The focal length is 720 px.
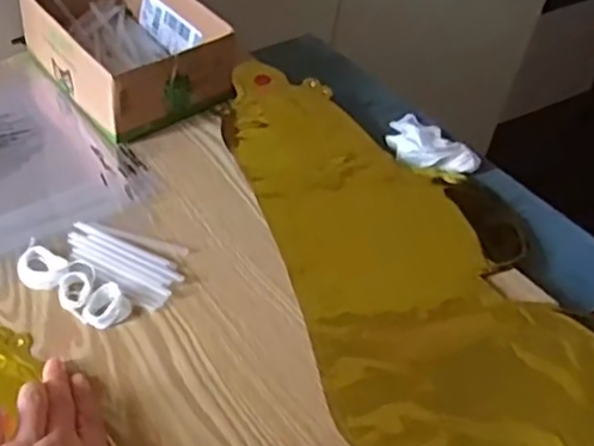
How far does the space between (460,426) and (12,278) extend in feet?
1.00

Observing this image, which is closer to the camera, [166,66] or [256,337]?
[256,337]

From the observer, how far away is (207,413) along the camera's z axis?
0.43 meters

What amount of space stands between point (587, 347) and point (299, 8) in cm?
70.5

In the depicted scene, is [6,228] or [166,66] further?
[166,66]

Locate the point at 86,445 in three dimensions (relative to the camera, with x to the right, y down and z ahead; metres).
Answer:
(-0.114, 0.121, 0.379)

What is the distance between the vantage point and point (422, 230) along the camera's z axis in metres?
0.56

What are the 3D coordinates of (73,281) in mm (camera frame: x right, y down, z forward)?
(-155, 41, 482)

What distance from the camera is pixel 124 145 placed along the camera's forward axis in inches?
23.52

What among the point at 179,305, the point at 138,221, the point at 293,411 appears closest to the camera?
the point at 293,411

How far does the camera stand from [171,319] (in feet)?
1.56

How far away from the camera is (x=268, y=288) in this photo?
19.86 inches

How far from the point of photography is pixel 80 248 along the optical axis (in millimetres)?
501

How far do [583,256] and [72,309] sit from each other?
0.41 m

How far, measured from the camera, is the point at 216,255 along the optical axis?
20.62 inches

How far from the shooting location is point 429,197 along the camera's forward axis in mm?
590

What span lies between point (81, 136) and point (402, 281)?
0.954 ft

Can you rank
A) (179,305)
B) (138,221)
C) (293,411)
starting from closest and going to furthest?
(293,411)
(179,305)
(138,221)

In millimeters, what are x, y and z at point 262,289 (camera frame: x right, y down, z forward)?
(-25, 46, 503)

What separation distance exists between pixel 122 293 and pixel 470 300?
0.24 meters

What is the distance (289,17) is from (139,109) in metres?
0.54

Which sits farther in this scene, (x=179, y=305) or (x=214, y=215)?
(x=214, y=215)

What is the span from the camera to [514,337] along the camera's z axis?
0.50 meters
